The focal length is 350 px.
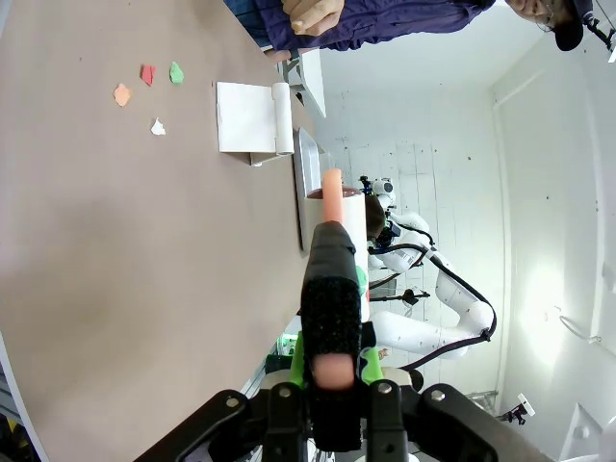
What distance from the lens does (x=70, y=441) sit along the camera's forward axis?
16.6cm

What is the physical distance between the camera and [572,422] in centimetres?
193.6

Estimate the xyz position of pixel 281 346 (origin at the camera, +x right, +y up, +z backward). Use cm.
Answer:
(-8.6, -35.8, -109.9)

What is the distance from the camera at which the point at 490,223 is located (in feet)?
12.195

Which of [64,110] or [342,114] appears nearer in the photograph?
[64,110]

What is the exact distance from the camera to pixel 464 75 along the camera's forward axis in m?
3.338

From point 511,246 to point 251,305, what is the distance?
3.806 meters

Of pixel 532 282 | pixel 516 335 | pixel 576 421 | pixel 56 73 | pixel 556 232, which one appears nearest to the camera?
pixel 56 73

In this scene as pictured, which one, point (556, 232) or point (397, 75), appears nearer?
point (556, 232)

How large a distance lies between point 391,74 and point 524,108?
5.028 ft

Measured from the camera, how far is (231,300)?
0.471 m

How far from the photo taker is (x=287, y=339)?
1.123 m

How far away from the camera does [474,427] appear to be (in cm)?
7.8

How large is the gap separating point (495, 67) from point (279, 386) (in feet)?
12.946

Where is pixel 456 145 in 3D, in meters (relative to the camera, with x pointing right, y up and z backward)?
(1.760, 1.069, -3.790)

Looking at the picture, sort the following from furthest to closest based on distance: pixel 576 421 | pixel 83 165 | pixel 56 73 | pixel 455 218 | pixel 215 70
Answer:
1. pixel 455 218
2. pixel 576 421
3. pixel 215 70
4. pixel 83 165
5. pixel 56 73

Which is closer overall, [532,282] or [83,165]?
[83,165]

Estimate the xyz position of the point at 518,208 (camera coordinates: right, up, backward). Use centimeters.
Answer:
(223.1, 29.4, -323.9)

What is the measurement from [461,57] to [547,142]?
1.257 m

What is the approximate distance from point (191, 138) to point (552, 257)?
311.9 centimetres

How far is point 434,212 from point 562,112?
79.84 inches

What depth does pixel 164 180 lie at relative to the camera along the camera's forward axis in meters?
0.324

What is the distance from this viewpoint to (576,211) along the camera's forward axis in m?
2.094
